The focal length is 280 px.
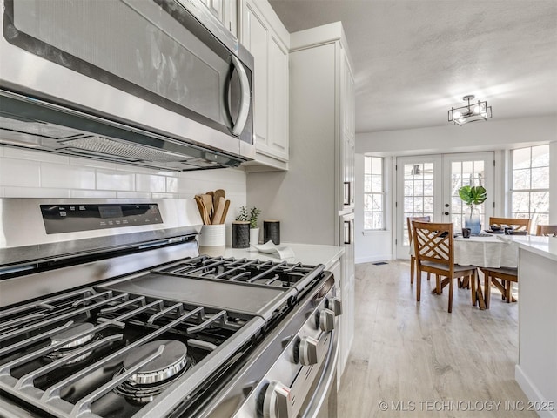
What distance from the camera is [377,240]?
5473mm

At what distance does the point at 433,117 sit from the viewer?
4.34 metres

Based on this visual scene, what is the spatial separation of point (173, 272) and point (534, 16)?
2.90 m

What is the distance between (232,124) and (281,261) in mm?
624

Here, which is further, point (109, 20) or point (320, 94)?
point (320, 94)

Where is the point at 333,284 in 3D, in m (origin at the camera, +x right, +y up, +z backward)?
(0.23, -0.31, -1.16)

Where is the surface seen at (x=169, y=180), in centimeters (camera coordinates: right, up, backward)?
(-51, 13, -132)

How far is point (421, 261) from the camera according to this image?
3.31m

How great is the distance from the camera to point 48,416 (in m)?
0.34

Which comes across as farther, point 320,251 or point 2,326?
point 320,251

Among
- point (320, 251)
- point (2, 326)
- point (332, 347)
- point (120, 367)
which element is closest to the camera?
point (120, 367)

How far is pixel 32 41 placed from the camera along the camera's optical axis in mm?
483

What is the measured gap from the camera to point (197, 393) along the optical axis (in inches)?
16.1

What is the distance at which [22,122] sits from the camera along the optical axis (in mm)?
594

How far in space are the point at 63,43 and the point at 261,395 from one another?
2.43ft

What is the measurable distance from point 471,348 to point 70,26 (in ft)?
9.61

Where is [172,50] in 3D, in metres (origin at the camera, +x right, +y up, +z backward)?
(-0.29, 0.44, -0.78)

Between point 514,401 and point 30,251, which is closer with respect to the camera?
point 30,251

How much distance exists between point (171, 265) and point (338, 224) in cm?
106

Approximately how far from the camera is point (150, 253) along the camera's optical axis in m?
1.09

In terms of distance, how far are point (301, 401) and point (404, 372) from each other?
1604mm

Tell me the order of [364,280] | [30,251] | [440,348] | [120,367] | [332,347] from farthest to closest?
[364,280] > [440,348] > [332,347] > [30,251] > [120,367]

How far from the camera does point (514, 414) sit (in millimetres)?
1553
